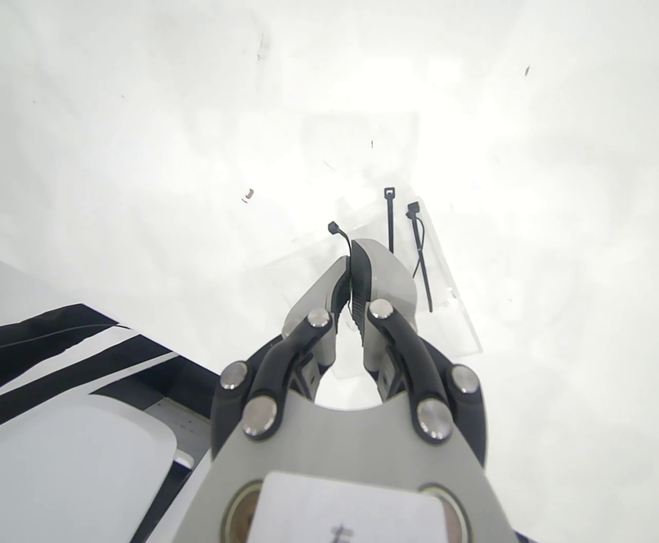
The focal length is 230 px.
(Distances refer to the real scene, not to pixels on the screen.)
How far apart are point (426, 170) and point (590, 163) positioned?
0.259 feet

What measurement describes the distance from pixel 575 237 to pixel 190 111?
0.792 ft

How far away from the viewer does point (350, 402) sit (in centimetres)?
21.8

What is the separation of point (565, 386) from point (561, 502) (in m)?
0.154

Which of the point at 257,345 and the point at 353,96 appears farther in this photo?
the point at 257,345

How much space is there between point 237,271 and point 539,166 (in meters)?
0.210

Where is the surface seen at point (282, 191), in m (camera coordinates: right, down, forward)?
(-0.044, -0.042, 0.153)

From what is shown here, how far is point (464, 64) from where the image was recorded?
11.0cm

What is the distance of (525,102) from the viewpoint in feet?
0.365

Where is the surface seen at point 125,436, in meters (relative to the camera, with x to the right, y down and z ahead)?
(-0.245, 0.199, 0.250)

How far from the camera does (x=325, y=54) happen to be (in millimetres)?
120

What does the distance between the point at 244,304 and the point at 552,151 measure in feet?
0.758

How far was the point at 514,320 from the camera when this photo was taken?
0.155 metres

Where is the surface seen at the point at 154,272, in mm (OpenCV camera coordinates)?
(-175, 17, 206)

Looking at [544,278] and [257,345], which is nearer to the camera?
[544,278]

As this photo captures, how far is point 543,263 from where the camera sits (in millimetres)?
138

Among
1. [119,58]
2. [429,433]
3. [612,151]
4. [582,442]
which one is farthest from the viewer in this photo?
[582,442]

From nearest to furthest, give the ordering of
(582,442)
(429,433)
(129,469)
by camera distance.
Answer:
1. (429,433)
2. (582,442)
3. (129,469)

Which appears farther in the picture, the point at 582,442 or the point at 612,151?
the point at 582,442

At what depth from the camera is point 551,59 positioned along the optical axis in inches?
4.08

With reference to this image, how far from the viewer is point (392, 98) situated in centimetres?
12.1

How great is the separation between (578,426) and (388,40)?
29.3 cm

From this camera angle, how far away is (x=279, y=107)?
134mm
